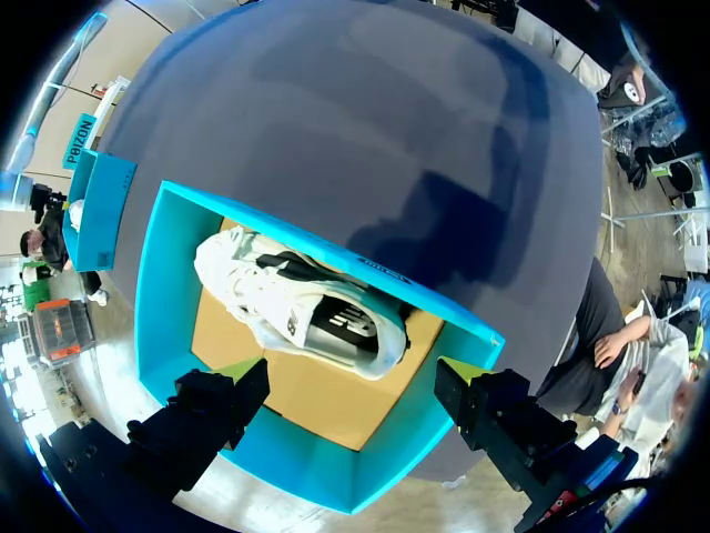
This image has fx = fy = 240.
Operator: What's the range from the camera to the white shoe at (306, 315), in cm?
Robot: 20.0
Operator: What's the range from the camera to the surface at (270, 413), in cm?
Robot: 32.2
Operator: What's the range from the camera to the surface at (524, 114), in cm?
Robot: 24.9
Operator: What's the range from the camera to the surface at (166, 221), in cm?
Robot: 21.2
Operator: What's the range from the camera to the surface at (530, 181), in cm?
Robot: 26.0
